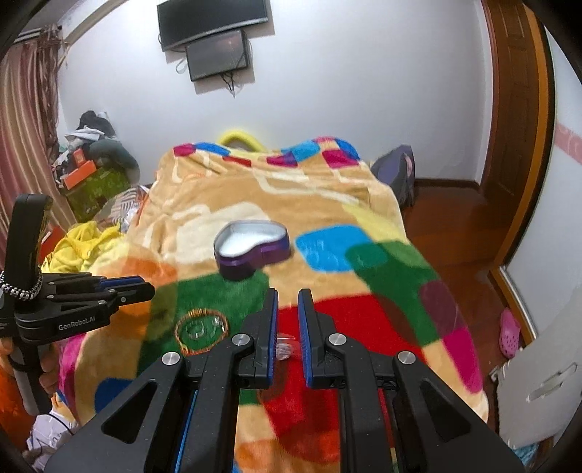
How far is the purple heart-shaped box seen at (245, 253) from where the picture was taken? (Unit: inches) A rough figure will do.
10
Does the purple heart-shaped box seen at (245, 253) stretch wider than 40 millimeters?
Yep.
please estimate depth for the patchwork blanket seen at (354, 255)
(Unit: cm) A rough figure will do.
28
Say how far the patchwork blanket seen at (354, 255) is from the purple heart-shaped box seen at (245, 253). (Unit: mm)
140
